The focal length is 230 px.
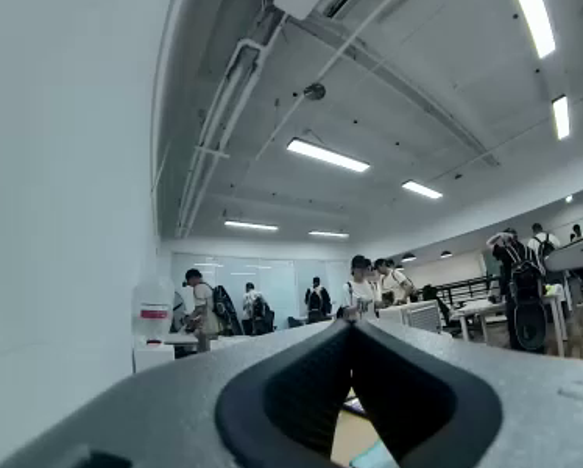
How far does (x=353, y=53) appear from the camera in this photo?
2.08 meters

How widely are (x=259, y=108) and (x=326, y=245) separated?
424.5 cm

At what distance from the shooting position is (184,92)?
8.447ft

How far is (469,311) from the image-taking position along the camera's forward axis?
2378 millimetres

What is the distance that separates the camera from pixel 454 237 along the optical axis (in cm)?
465.3

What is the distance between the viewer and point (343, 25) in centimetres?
170.9

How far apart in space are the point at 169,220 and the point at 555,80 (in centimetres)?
796.1

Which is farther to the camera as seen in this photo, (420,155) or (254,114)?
(420,155)

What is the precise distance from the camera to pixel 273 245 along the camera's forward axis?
21.125 ft

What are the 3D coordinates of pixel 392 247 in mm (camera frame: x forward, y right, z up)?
(5781, 2605, -391)

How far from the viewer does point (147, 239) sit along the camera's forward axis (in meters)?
2.58

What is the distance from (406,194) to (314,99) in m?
4.78

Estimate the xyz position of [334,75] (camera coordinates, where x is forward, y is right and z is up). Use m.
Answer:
(2.519, 0.458, 1.981)

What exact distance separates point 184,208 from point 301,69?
117.09 inches

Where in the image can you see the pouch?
(378, 456)

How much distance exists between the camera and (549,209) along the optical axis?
307.2cm

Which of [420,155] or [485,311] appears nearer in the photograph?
[485,311]

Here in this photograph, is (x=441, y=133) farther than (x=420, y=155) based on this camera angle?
No
